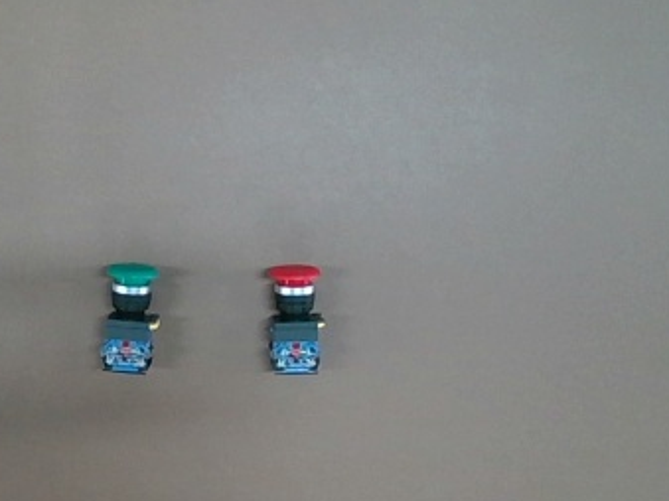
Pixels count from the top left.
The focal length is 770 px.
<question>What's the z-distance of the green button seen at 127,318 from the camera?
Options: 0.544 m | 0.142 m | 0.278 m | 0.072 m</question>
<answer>0.544 m</answer>
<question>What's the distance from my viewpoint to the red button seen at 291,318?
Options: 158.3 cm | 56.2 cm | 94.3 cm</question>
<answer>56.2 cm</answer>
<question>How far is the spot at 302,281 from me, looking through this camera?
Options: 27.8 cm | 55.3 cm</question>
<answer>55.3 cm</answer>
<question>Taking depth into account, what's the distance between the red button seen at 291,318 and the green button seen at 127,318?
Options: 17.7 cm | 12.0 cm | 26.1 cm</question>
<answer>12.0 cm</answer>
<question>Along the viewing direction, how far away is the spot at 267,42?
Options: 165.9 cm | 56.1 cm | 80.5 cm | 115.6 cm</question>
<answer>56.1 cm</answer>
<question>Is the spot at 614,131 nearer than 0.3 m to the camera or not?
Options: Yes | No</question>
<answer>No</answer>
